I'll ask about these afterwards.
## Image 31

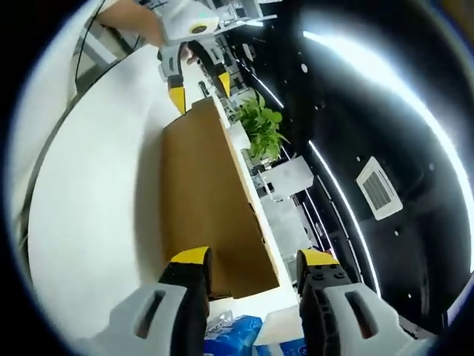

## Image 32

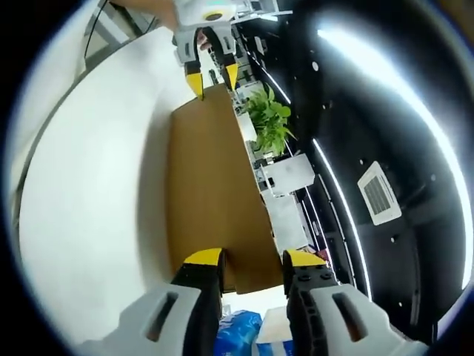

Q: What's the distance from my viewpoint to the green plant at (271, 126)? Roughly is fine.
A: 73 centimetres.
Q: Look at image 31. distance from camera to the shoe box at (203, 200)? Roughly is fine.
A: 16 centimetres.
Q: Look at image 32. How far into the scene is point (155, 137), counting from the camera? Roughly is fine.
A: 18 centimetres.
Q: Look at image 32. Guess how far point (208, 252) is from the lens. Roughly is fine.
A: 10 centimetres.
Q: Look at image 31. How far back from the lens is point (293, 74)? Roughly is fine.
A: 305 centimetres.
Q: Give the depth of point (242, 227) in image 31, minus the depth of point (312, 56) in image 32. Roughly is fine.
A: -209 centimetres.
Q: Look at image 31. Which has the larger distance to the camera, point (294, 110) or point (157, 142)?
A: Point (294, 110).
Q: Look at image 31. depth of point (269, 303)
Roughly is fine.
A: 35 centimetres.
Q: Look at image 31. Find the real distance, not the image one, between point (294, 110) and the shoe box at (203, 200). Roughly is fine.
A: 470 centimetres.
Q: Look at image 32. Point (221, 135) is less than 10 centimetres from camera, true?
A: No.
